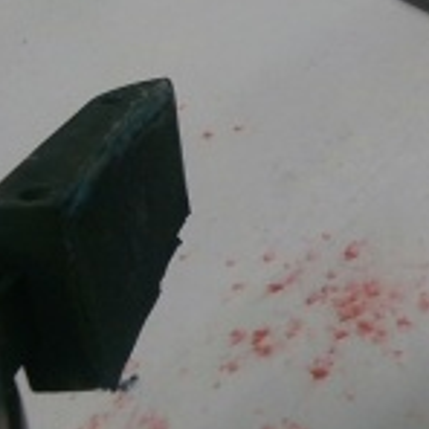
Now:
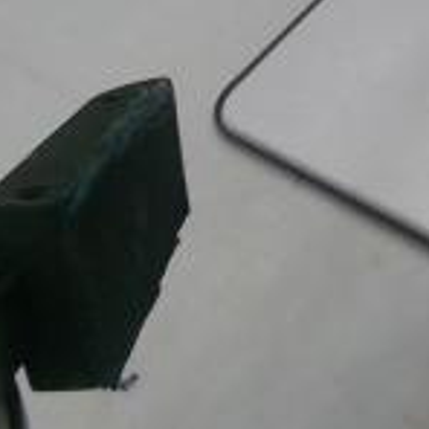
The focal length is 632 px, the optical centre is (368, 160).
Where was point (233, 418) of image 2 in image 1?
[407, 196]
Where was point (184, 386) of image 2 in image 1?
[362, 171]
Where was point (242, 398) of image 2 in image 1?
[415, 182]
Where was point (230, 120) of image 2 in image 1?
out of view
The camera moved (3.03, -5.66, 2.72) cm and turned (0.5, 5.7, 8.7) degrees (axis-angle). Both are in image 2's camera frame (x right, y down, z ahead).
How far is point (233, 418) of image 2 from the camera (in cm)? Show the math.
In image 1: (407, 196)
Lens distortion: small
With the camera's turn undone = (407, 196) rotated by (-0.5, -5.7, -8.7) degrees = (350, 200)
Disparity in y = 200 − 418 = -218 px
Pixels from centre = 200 − 160 = 40 px
Depth = (focal length × move down − pixels from centre × move ahead) / disparity = (632 × (-5.66) − 40 × 2.72) / (-218) = (-3577.12 − 108.8) / (-218) = -3685.92 / (-218) = 16.9 cm
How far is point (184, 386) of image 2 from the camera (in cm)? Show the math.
In image 1: (362, 171)
Lens distortion: small
With the camera's turn undone = (362, 171) rotated by (-0.5, -5.7, -8.7) degrees = (301, 182)
Disparity in y = 182 − 386 = -204 px
Pixels from centre = 182 − 160 = 22 px
Depth = (focal length × move down − pixels from centre × move ahead) / disparity = (632 × (-5.66) − 22 × 2.72) / (-204) = (-3577.12 − 59.84) / (-204) = -3636.96 / (-204) = 17.8 cm
